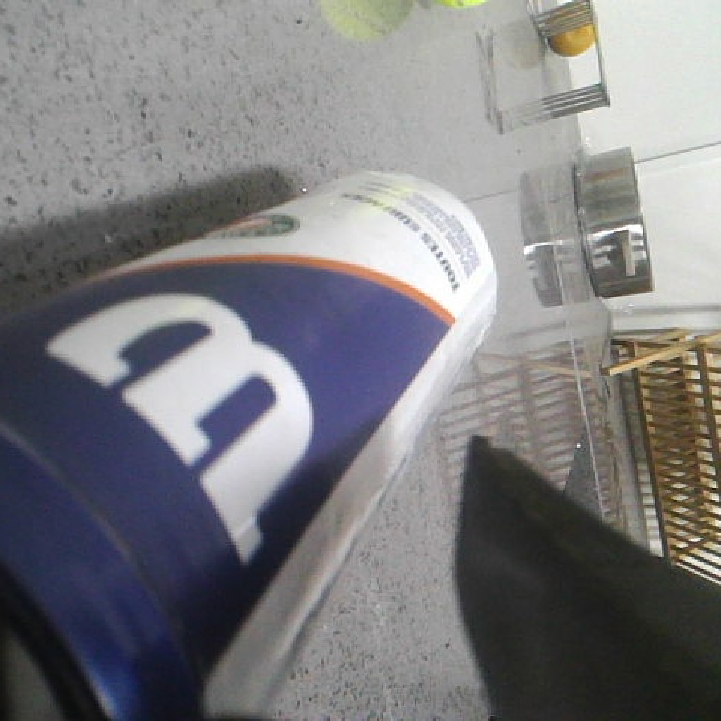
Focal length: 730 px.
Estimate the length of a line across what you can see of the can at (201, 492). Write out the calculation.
Actual size ≈ 6.6 cm
Edge pixels: (117, 269), (274, 683)
Size in pixels = √((274 − 117)² + (683 − 269)²) = 443 px
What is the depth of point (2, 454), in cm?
7.5
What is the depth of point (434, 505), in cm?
36.6
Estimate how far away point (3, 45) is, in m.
0.165
